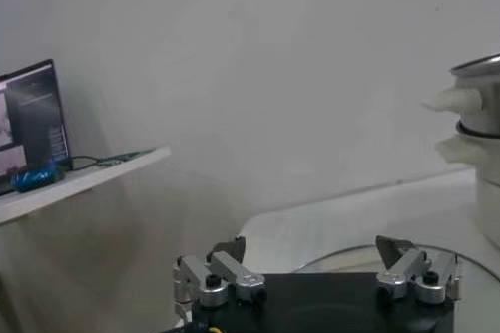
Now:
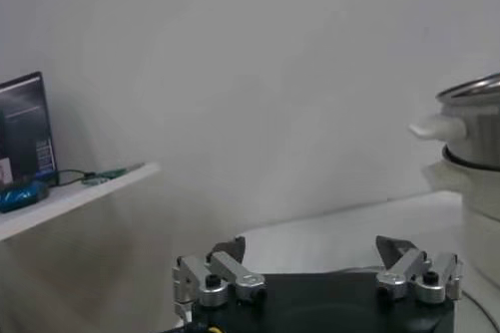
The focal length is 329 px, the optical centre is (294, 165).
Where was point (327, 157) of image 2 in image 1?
[337, 140]
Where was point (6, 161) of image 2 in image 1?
[20, 148]
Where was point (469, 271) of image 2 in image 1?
[484, 245]
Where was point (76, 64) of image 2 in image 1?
[86, 51]
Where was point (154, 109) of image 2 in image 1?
[164, 95]
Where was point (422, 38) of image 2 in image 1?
[433, 18]
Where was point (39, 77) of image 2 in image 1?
[50, 64]
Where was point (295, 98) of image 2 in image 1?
[305, 81]
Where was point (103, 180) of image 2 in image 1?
[116, 162]
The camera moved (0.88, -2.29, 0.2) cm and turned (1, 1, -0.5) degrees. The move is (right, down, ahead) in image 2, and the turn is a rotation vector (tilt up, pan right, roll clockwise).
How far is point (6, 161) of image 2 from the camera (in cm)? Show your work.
Match in image 1: (20, 148)
Lens distortion: small
Corrected for the turn = (20, 148) rotated by (-1, -1, 0.5) degrees = (10, 151)
Shift in y = 151 − 161 = -10 px
Pixels from centre = 151 − 165 = -14 px
Depth = (focal length × move down − pixels from centre × move ahead) / shift = (329 × (-2.29) − (-14) × 0.2) / (-10) = (-753.41 − (-2.8)) / (-10) = -750.61 / (-10) = 75.1 cm
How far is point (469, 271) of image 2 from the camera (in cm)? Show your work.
Match in image 1: (484, 245)
Lens distortion: small
Corrected for the turn = (484, 245) rotated by (-1, -1, 0.5) degrees = (477, 252)
Shift in y = 252 − 271 = -19 px
Pixels from centre = 252 − 165 = 87 px
Depth = (focal length × move down − pixels from centre × move ahead) / shift = (329 × (-2.29) − 87 × 0.2) / (-19) = (-753.41 − 17.4) / (-19) = -770.81 / (-19) = 40.6 cm
